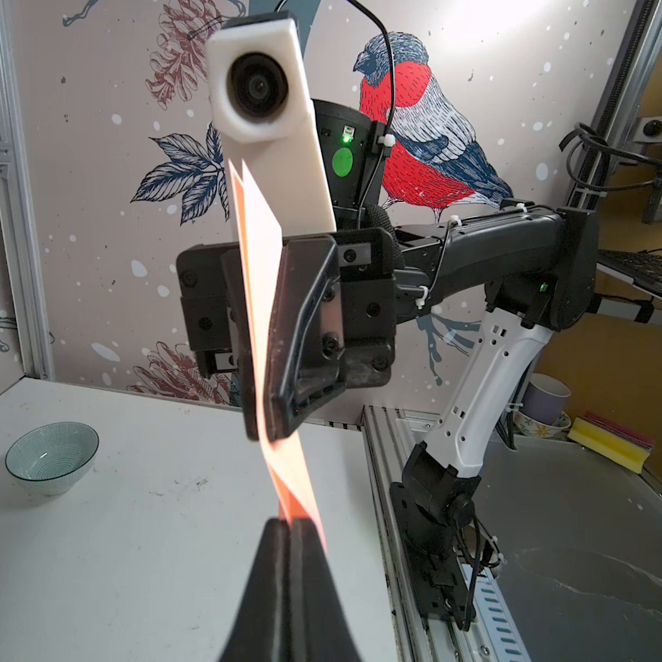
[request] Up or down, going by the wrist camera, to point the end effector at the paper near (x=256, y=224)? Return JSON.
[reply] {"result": "up"}
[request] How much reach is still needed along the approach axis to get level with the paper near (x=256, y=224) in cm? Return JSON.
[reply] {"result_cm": 4.9}
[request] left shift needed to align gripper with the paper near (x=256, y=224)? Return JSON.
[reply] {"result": true}
